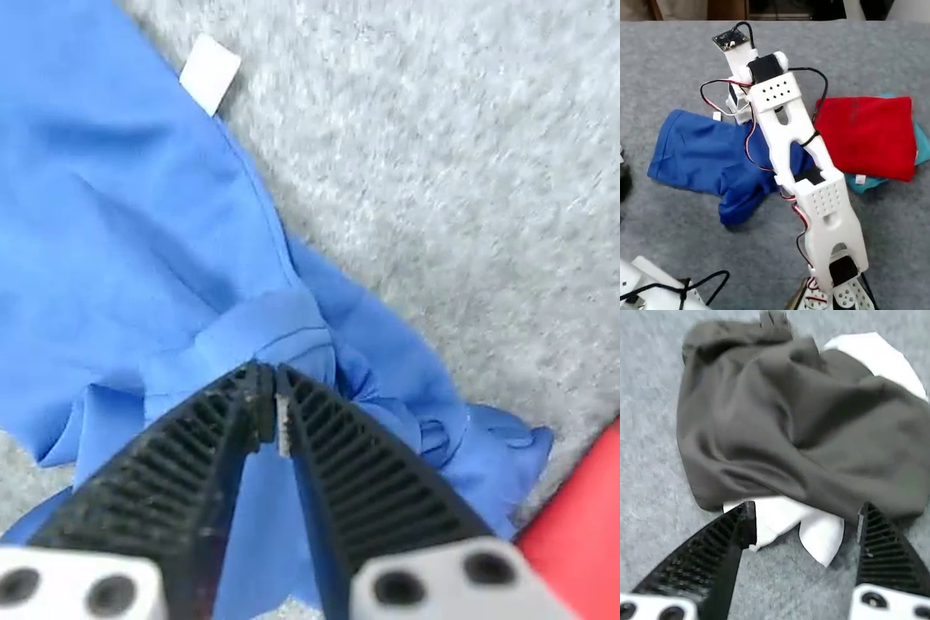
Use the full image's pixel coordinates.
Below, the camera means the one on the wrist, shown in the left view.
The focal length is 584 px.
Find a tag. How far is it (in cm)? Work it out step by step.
Location: (211, 73)
Endpoints: (195, 98), (223, 46)
Span in the image = √((223 - 195)² + (98 - 46)²) = 59 px
Physical span ≈ 1.8 cm
Distance from the camera = focal length × physical span / span in the image = 584 × 1.8 / 59 = 17.8 cm
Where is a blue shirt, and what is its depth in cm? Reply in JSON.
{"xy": [87, 232], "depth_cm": 18.6}
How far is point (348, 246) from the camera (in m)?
0.196
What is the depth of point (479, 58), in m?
0.179
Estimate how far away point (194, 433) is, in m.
0.107
